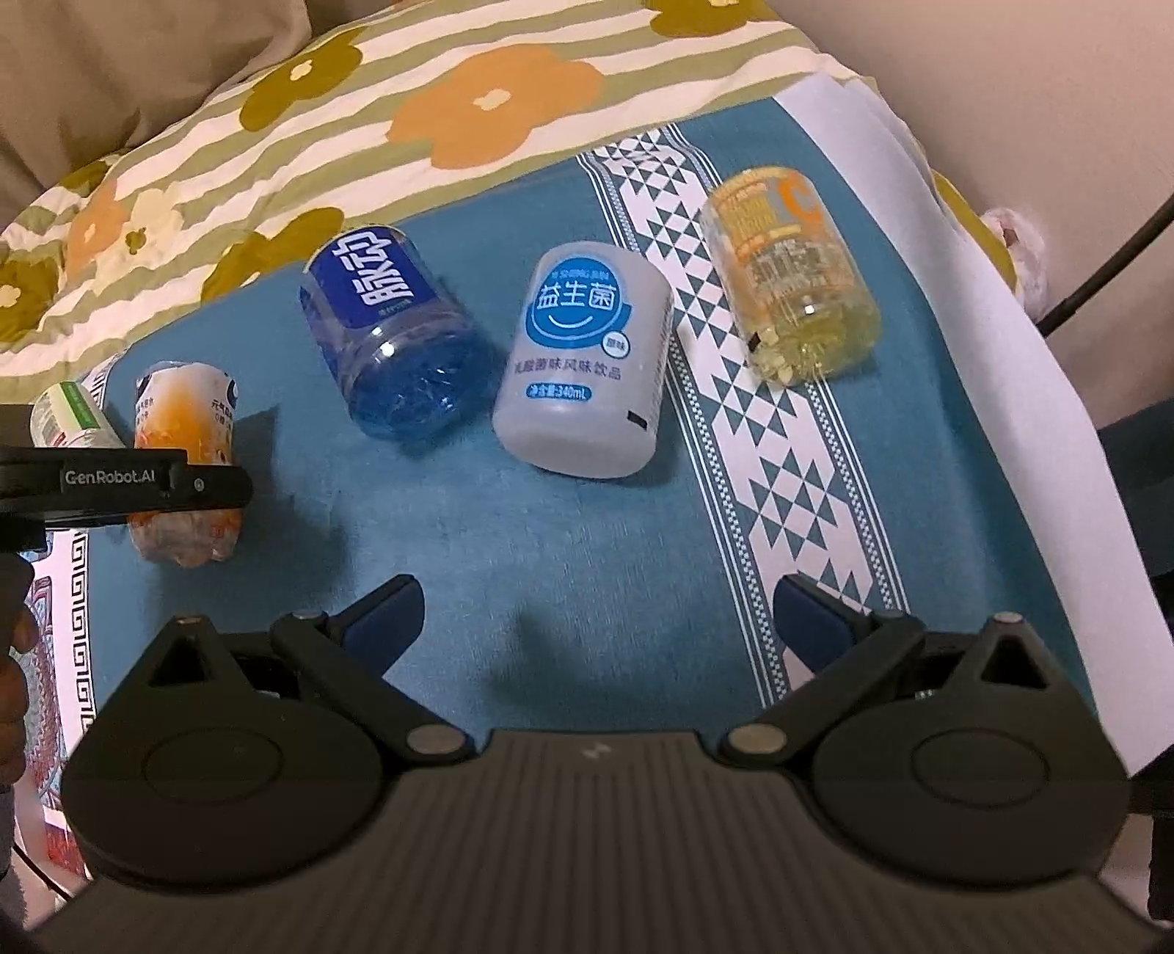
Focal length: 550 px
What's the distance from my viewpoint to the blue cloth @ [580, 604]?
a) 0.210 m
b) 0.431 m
a
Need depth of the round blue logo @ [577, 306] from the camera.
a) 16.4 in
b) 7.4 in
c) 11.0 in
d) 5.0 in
b
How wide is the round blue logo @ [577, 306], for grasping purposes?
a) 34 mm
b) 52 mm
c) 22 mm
a
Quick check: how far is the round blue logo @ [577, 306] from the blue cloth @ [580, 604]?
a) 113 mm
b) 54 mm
a
